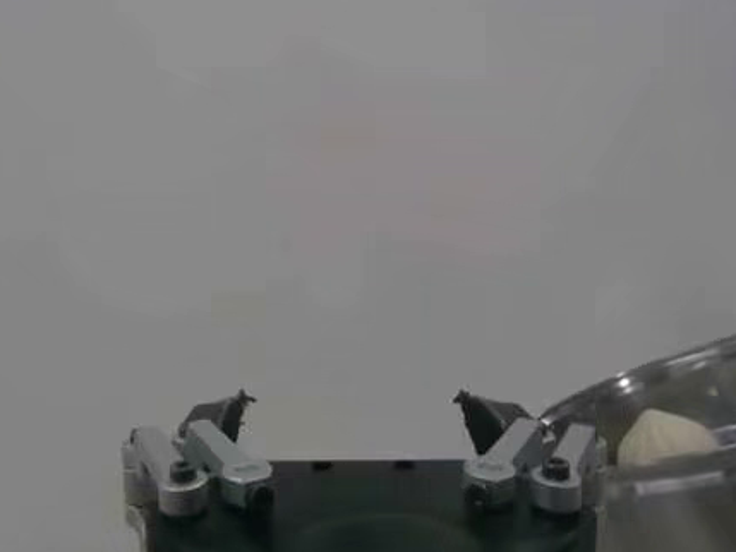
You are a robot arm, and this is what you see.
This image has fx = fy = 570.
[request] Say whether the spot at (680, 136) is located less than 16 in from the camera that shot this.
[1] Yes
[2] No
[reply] [2] No
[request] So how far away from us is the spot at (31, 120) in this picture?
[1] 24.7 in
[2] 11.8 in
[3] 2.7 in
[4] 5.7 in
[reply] [1] 24.7 in
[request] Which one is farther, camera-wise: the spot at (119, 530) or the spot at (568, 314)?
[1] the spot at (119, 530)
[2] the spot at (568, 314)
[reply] [2] the spot at (568, 314)
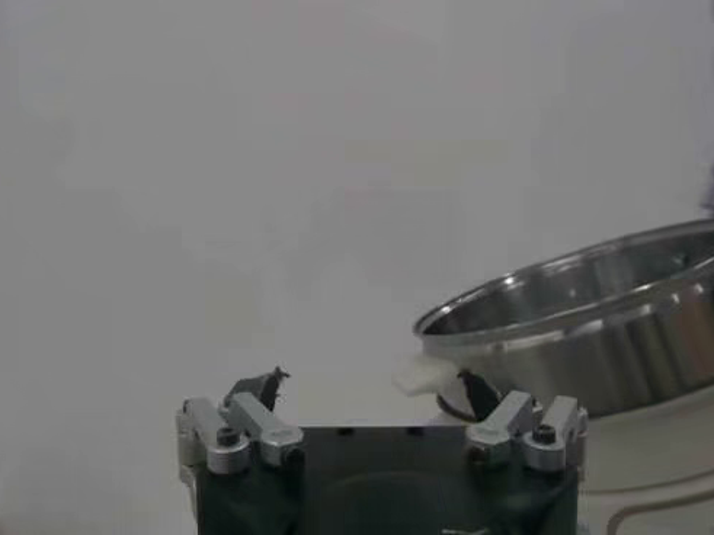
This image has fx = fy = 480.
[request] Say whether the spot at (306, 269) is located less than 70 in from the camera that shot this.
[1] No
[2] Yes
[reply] [2] Yes
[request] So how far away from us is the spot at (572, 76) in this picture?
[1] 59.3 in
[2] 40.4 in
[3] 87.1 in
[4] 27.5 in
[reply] [4] 27.5 in
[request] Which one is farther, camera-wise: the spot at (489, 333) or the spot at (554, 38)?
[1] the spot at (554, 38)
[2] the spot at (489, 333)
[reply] [1] the spot at (554, 38)
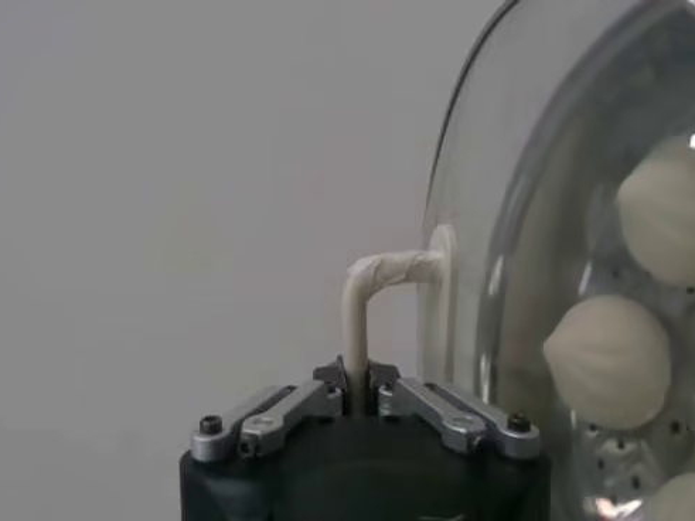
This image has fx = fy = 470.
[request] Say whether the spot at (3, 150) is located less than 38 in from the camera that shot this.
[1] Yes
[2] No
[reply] [1] Yes
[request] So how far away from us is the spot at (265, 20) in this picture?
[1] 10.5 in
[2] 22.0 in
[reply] [2] 22.0 in
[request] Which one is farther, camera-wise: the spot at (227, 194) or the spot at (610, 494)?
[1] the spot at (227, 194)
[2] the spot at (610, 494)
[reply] [1] the spot at (227, 194)
